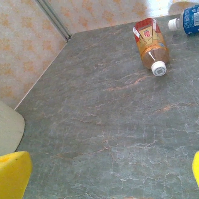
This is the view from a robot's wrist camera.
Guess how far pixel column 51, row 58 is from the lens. about 0.820 meters
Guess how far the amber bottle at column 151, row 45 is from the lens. about 0.356 meters
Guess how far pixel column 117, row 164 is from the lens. about 0.305 meters
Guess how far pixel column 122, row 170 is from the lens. about 0.294 meters
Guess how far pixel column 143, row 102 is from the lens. about 0.358 meters
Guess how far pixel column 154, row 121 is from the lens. about 0.319 meters
